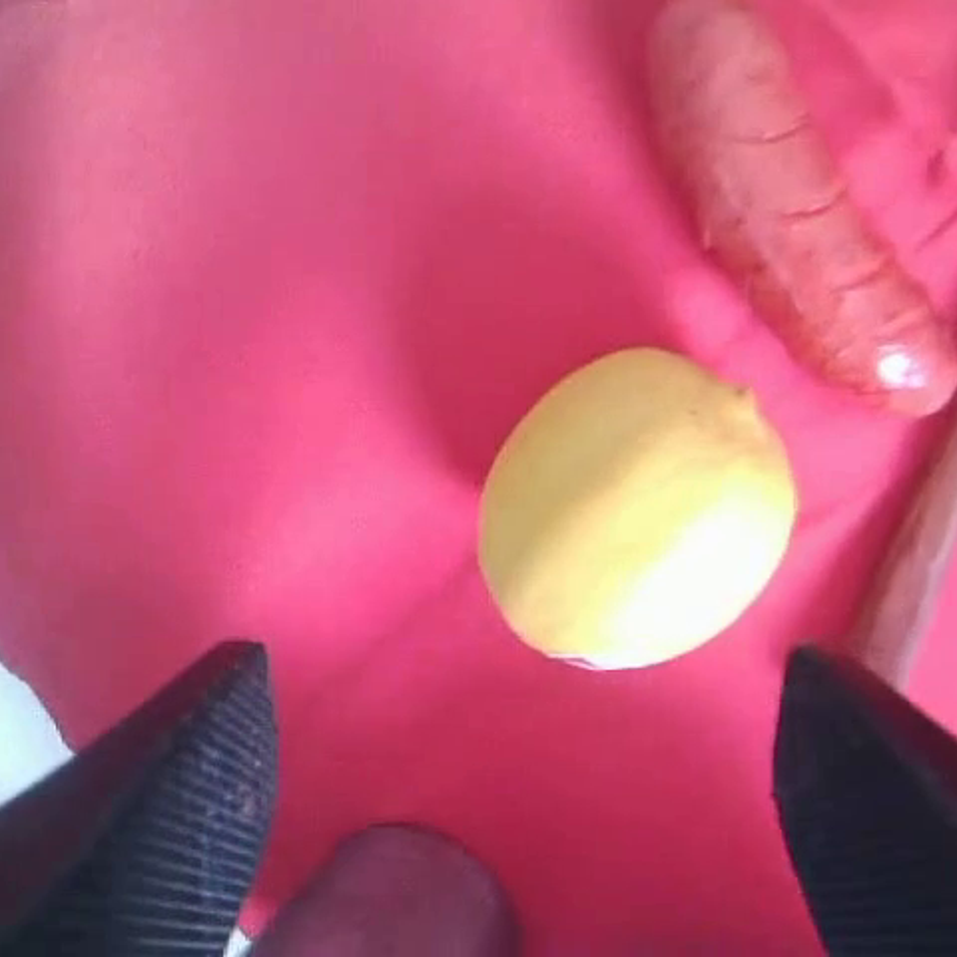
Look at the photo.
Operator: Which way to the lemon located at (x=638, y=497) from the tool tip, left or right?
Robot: Right
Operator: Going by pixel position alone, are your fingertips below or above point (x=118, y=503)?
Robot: Below
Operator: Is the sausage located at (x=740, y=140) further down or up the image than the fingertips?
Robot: Up
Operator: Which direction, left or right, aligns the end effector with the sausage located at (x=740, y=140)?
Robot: Right
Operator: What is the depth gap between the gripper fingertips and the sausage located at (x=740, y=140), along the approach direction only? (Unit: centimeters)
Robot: 9.4 cm
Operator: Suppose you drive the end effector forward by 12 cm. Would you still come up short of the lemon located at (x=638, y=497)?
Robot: No
